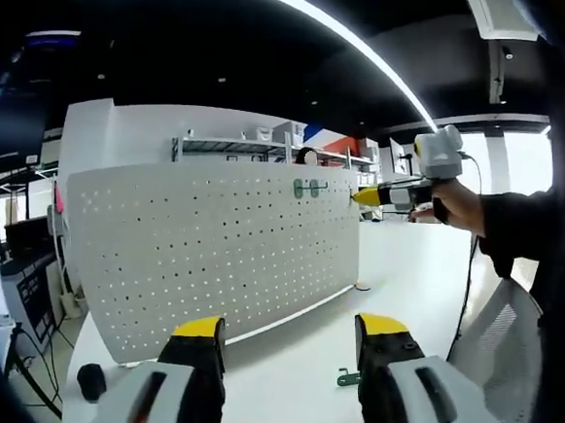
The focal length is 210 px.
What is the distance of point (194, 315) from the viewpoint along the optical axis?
1.069 feet

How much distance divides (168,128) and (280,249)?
109.46 inches

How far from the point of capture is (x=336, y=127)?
14.255 feet

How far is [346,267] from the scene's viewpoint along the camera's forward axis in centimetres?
58.0

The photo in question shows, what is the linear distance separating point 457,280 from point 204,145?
8.807ft

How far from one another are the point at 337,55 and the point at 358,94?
1158 millimetres

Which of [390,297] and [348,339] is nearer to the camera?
[348,339]

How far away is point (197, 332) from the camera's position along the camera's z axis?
8.5cm

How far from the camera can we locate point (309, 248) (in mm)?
488

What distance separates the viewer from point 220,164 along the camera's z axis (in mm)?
357

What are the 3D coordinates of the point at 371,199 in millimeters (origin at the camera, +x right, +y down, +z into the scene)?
(135, -18, 290)

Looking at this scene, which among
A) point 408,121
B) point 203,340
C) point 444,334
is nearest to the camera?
point 203,340

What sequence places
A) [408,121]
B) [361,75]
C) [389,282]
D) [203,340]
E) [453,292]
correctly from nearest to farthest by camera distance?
1. [203,340]
2. [453,292]
3. [389,282]
4. [361,75]
5. [408,121]

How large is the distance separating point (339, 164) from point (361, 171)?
2.439 ft

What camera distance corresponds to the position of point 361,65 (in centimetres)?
220.0

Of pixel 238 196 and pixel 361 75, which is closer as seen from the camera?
pixel 238 196

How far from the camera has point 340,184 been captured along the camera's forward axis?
0.553 metres

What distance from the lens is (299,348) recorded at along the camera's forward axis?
343mm

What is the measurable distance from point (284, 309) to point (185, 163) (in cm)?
37.9

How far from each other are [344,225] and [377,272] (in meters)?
0.289

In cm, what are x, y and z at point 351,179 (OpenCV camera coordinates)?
(20.5, -9.7, 58.5)

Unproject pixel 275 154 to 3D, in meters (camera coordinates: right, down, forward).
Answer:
(-0.117, -0.968, 3.386)

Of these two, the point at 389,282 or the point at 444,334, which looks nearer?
the point at 444,334
